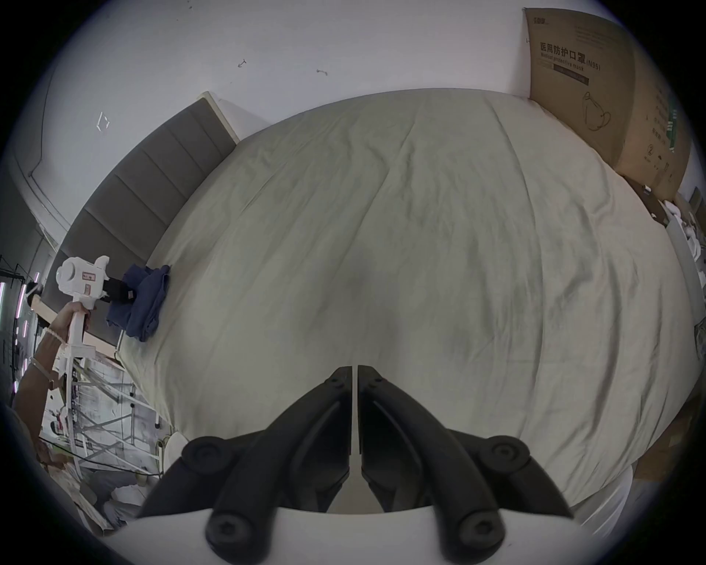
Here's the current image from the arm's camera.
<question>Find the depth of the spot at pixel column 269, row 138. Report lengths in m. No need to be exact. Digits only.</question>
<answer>0.65</answer>
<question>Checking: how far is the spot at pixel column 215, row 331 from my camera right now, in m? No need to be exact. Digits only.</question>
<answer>0.24</answer>
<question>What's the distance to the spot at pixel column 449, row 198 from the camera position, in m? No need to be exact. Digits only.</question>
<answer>0.24</answer>
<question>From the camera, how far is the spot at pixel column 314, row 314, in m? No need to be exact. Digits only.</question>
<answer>0.22</answer>
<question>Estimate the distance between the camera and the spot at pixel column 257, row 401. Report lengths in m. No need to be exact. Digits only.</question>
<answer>0.18</answer>
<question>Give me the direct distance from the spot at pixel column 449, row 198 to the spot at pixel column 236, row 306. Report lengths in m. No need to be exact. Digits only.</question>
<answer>0.32</answer>
